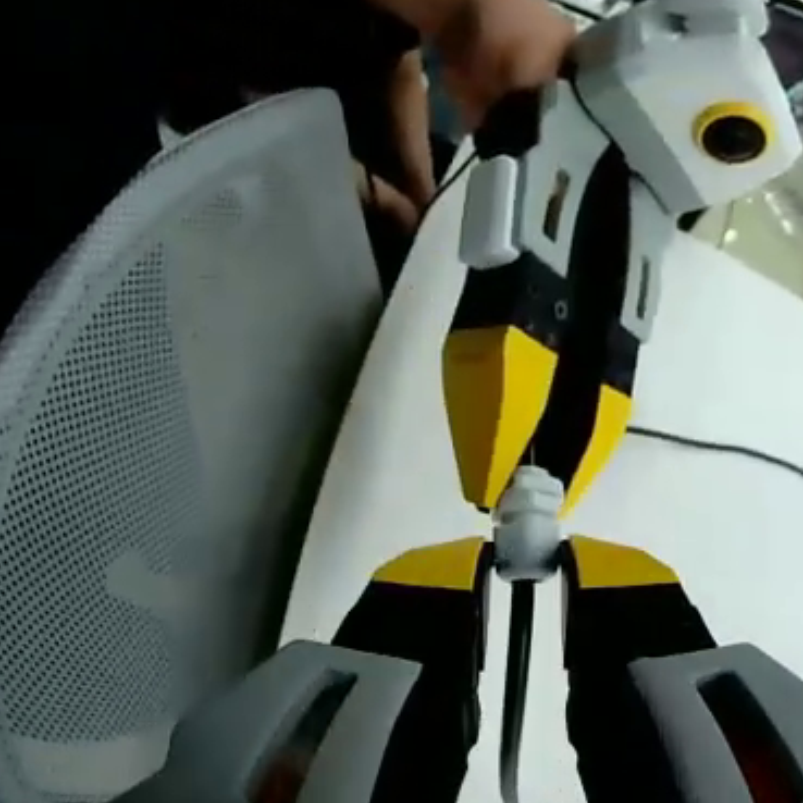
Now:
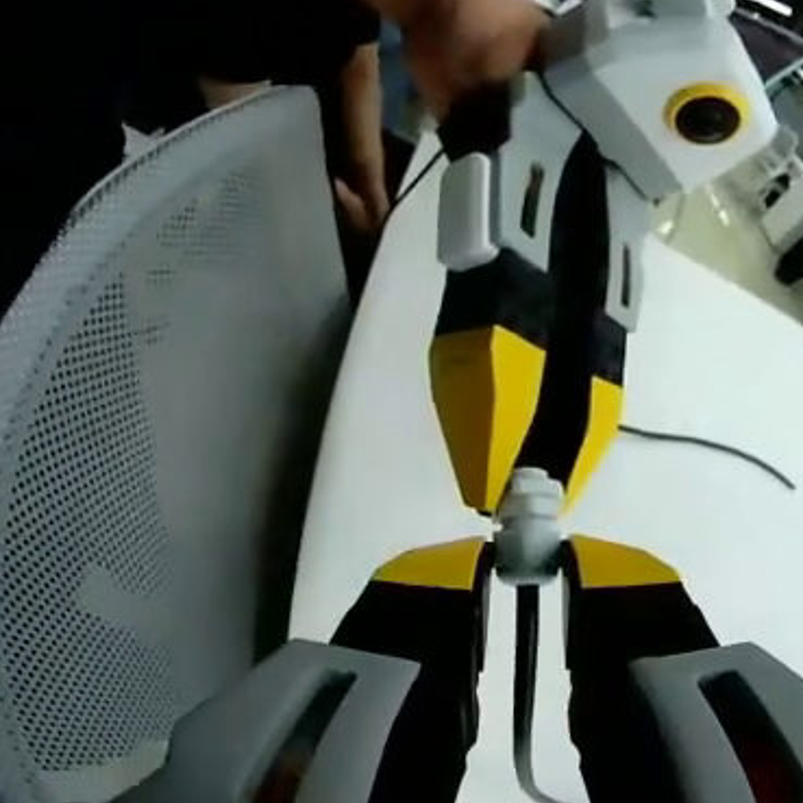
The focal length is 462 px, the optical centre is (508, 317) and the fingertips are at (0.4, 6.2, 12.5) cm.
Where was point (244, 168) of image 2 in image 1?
[267, 165]
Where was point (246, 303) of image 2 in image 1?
[274, 293]
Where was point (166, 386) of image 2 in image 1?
[187, 370]
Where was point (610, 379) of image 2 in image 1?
[619, 388]
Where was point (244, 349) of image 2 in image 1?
[270, 339]
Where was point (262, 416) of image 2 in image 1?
[286, 407]
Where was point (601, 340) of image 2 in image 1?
[614, 348]
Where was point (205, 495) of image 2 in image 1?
[224, 482]
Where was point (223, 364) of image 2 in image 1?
[247, 352]
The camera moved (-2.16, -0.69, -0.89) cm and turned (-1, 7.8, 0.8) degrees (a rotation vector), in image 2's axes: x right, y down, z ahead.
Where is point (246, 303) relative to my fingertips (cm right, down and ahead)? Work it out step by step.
In image 1: (274, 293)
Lens distortion: too large to triangulate
Estimated depth: about 24.0 cm
Right of the camera: about -15.3 cm
Down from the camera: about -0.8 cm
From the fingertips = (right, down, depth) - fingertips = (-15.3, -0.8, 24.0) - (0.4, 6.2, 12.5) = (-15.7, -7.0, 11.5) cm
Would closing now pinch that exact spot? no
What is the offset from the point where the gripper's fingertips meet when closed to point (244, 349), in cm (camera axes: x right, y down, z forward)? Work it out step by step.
In image 1: (270, 339)
Lens distortion: too large to triangulate
Estimated depth: about 24.2 cm
Right of the camera: about -15.6 cm
Down from the camera: about 1.9 cm
From the fingertips = (right, down, depth) - fingertips = (-15.6, 1.9, 24.2) - (0.4, 6.2, 12.5) = (-16.0, -4.3, 11.7) cm
Would closing now pinch that exact spot? no
